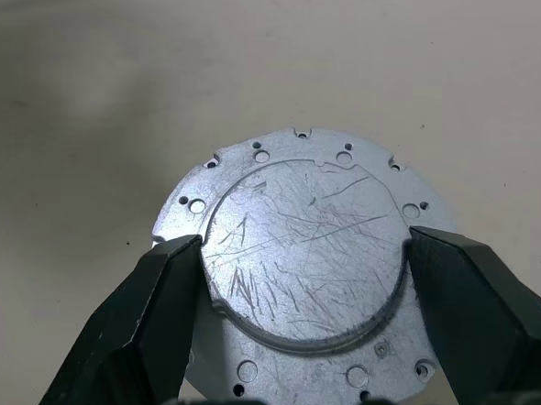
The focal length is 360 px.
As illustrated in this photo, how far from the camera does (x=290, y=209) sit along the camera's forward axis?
3.94 inches

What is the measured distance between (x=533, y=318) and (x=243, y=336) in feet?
0.194

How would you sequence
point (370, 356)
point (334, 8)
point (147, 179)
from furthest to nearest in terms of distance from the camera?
point (334, 8)
point (147, 179)
point (370, 356)

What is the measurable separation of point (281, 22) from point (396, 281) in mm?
168

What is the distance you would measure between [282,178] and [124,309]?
56 millimetres

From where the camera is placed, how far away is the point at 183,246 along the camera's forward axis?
0.088m

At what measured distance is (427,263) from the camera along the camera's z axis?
0.088m

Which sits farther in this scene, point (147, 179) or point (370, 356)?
point (147, 179)

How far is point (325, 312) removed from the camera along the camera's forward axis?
0.088 metres

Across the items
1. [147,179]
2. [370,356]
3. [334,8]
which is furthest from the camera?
[334,8]

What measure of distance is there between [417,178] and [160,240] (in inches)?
3.01

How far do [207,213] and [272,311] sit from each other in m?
0.033

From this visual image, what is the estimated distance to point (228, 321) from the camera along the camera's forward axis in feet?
0.294

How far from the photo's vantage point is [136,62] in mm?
186

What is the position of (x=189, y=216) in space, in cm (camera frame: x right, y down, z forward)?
(-2.3, 0.4, 10.1)

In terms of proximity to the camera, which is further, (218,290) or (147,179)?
(147,179)

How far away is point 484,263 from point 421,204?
0.115 feet

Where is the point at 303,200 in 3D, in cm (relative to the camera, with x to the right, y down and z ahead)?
(0.9, -0.1, 10.1)

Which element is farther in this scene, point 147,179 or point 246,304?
point 147,179

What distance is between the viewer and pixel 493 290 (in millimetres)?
66

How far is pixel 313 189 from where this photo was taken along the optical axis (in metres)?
0.102

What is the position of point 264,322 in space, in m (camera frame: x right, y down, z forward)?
(-0.001, 0.029, 0.087)

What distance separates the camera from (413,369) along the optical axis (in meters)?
0.084
